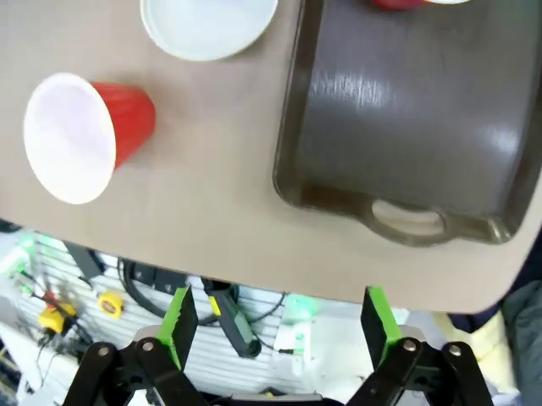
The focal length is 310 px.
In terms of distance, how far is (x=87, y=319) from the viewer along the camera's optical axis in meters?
0.649

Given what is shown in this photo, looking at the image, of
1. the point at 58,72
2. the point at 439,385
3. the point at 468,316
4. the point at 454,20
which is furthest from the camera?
the point at 468,316

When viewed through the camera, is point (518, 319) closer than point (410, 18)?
No

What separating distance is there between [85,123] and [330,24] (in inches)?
8.49

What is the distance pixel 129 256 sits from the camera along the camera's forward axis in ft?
1.192

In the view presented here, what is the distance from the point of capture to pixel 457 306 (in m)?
0.351

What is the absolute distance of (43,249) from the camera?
0.566 meters

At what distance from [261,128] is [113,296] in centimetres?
52.4

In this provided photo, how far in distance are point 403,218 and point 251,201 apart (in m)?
0.161

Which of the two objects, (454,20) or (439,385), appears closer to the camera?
(439,385)

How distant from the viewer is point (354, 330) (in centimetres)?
51.0

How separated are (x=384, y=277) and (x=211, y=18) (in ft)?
1.086

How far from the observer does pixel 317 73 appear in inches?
9.95

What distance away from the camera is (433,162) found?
10.81 inches

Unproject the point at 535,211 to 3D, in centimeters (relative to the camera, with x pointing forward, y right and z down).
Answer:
(28.5, 33.4, 0.2)

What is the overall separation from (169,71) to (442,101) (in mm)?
263

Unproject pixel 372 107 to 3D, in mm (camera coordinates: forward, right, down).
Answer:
(260, 92, -93)

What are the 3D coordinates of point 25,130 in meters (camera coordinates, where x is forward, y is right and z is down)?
(0.189, -0.202, -0.065)

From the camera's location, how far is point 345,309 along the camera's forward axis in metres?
0.529

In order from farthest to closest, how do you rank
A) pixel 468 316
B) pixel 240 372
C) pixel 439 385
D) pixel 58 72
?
1. pixel 468 316
2. pixel 240 372
3. pixel 58 72
4. pixel 439 385

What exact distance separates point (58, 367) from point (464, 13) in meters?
1.151

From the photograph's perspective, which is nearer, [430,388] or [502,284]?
[430,388]

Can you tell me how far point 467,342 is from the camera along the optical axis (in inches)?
31.74
